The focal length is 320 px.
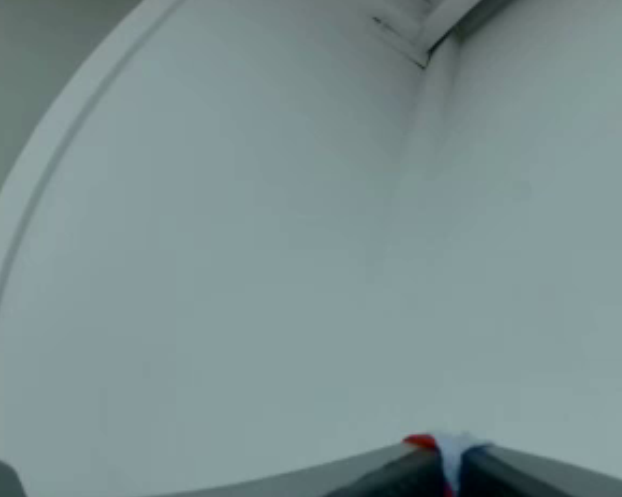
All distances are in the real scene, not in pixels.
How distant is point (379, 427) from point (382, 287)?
0.375m

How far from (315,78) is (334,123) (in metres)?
0.183

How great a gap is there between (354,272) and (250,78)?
26.69 inches

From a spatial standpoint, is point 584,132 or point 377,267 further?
point 377,267

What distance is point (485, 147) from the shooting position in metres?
0.748

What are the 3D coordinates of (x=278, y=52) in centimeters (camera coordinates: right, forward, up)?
(-14.6, 108.5, 64.9)

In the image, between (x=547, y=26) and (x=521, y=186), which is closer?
(x=521, y=186)

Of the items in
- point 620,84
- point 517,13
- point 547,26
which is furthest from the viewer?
point 517,13

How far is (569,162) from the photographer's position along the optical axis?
46.4cm

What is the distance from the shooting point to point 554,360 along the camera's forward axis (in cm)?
36.4

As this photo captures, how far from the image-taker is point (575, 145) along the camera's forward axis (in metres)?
0.460

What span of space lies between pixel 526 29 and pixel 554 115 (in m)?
0.495

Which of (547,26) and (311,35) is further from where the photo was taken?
(311,35)

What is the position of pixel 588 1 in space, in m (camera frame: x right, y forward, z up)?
(0.648, 0.551, 0.718)

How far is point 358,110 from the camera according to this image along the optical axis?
1.118 metres

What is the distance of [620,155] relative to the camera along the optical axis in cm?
35.7

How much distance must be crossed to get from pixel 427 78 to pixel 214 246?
102.3cm

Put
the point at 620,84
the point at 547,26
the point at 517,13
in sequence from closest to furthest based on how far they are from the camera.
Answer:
the point at 620,84 < the point at 547,26 < the point at 517,13

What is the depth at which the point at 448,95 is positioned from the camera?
109.5 cm

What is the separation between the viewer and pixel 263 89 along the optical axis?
103.1cm

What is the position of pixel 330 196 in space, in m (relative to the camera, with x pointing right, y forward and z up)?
(0.054, 0.996, 0.153)

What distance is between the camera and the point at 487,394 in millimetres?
463

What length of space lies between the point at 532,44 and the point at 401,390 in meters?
1.036
